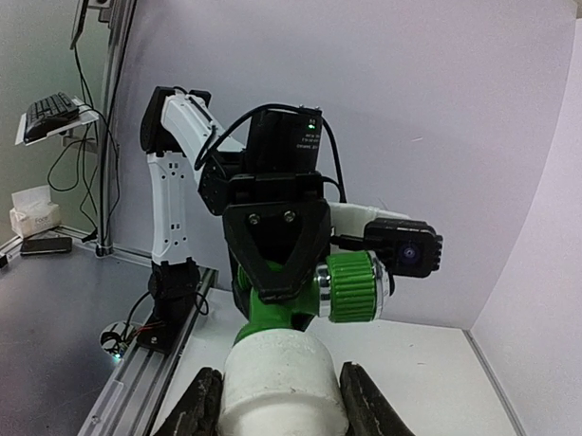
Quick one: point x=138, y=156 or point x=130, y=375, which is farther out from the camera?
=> point x=138, y=156
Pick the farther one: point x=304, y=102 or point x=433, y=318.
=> point x=433, y=318
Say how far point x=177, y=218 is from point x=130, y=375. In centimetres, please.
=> 28.4
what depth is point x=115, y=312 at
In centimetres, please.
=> 58.5
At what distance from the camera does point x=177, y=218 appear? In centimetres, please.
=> 53.6
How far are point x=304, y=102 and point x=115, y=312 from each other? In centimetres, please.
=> 58.1
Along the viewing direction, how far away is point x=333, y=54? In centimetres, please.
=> 60.2
